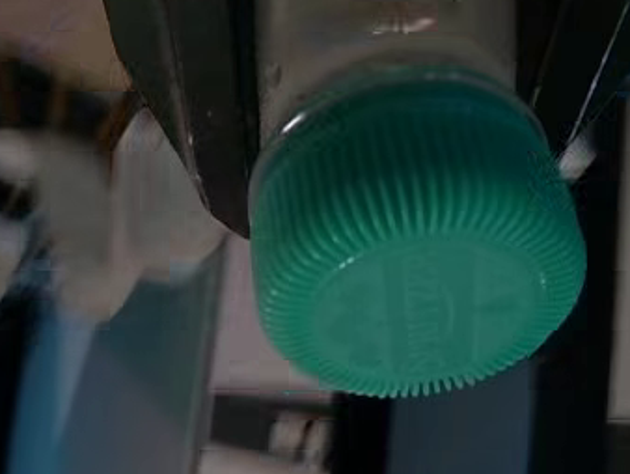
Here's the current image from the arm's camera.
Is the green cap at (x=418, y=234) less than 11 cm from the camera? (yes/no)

yes

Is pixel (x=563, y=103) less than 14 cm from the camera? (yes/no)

yes

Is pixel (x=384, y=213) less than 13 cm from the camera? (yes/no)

yes

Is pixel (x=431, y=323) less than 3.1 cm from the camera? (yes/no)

no

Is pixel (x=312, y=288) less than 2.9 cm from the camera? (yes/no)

no

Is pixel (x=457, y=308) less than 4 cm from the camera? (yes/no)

no

